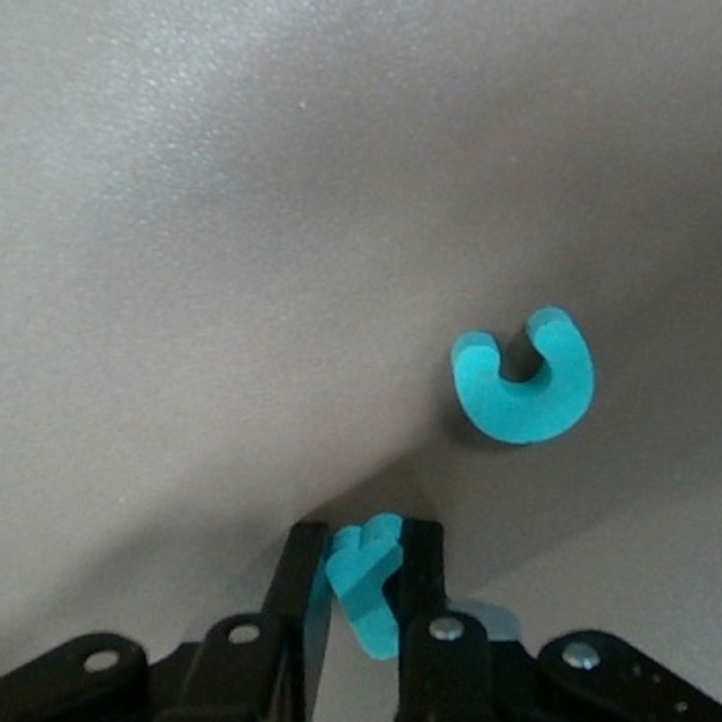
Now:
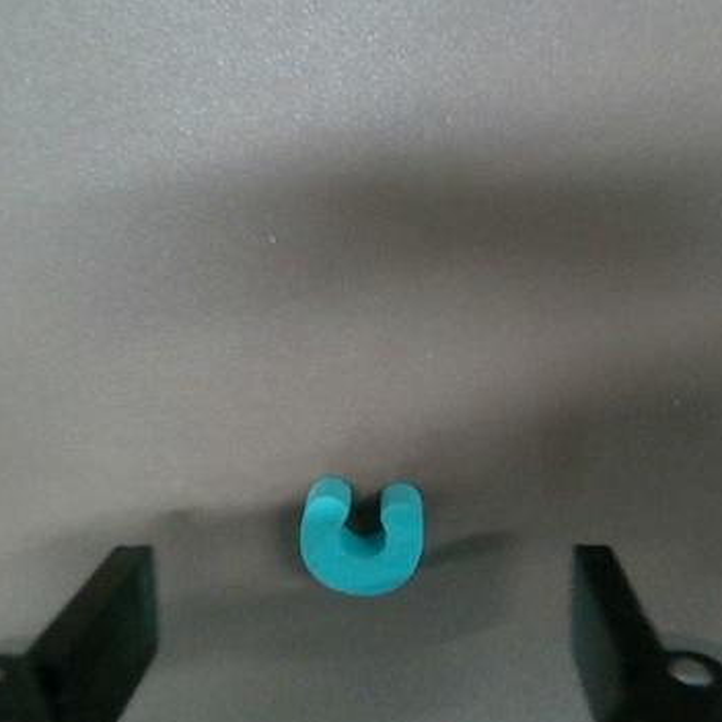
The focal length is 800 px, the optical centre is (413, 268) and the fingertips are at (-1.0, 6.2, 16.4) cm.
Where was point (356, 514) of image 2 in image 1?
[508, 360]
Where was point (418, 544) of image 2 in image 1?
[586, 358]
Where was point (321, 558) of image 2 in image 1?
[492, 415]
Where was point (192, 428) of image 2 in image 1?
[305, 340]
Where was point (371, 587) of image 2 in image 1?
[558, 422]
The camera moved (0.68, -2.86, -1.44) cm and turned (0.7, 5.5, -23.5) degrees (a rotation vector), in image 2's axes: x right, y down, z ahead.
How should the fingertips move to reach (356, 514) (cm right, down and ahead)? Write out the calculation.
Match in image 1: (508, 360)
Lens distortion: small
With the camera's turn undone = (508, 360) rotated by (-0.7, -5.5, 23.5) degrees = (387, 384)
Shift in y = 384 − 514 = -130 px
Pixels from centre = 384 − 268 = 116 px
Depth = (focal length × move down − pixels from centre × move ahead) / shift = (800 × (-2.86) − 116 × (-1.44)) / (-130) = (-2288 − (-167.04)) / (-130) = -2120.96 / (-130) = 16.3 cm
Right of the camera = (x − centre x) × depth / focal length = (356 − 413) × 16.3 / 800 = -1.2 cm
Down from the camera = (y − centre y) × depth / focal length = (514 − 268) × 16.3 / 800 = 5.0 cm
Offset = (right, down, depth) − fingertips = (-1.2, 5.0, 16.3) − (-1.0, 6.2, 16.4) = (-0.2, -1.2, -0.1) cm
Between the fingers? maybe
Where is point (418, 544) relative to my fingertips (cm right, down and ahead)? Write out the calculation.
Match in image 1: (586, 358)
Lens distortion: small
With the camera's turn undone = (586, 358) rotated by (-0.7, -5.5, 23.5) degrees = (458, 412)
Shift in y = 412 − 544 = -132 px
Pixels from centre = 412 − 268 = 144 px
Depth = (focal length × move down − pixels from centre × move ahead) / shift = (800 × (-2.86) − 144 × (-1.44)) / (-132) = (-2288 − (-207.36)) / (-132) = -2080.64 / (-132) = 15.8 cm
Right of the camera = (x − centre x) × depth / focal length = (418 − 413) × 15.8 / 800 = 0.1 cm
Down from the camera = (y − centre y) × depth / focal length = (544 − 268) × 15.8 / 800 = 5.5 cm
Offset = (right, down, depth) − fingertips = (0.1, 5.5, 15.8) − (-1.0, 6.2, 16.4) = (1.1, -0.7, -0.6) cm
Between the fingers? yes
